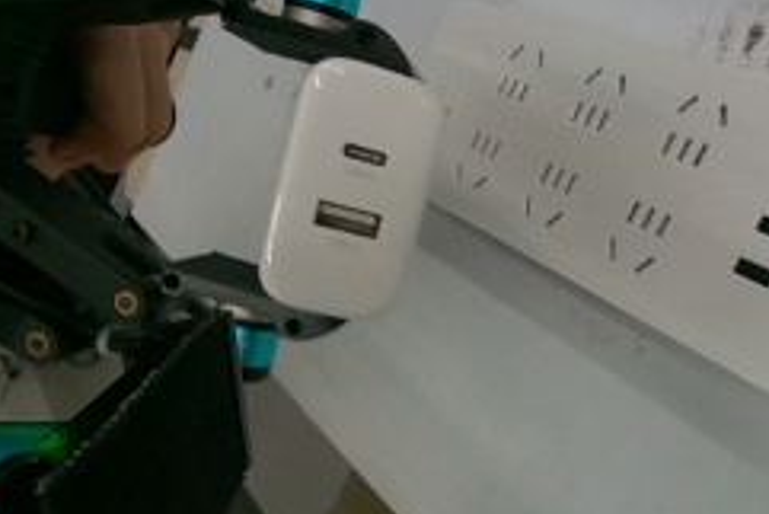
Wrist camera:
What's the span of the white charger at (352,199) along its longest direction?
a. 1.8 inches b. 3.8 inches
a. 1.8 inches
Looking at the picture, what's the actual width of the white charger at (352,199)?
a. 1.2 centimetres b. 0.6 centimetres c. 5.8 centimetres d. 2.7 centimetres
d. 2.7 centimetres
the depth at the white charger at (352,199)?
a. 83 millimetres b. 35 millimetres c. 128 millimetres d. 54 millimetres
c. 128 millimetres
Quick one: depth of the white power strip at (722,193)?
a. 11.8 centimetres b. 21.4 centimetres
b. 21.4 centimetres
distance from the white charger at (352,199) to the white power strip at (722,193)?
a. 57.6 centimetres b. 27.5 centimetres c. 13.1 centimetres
c. 13.1 centimetres
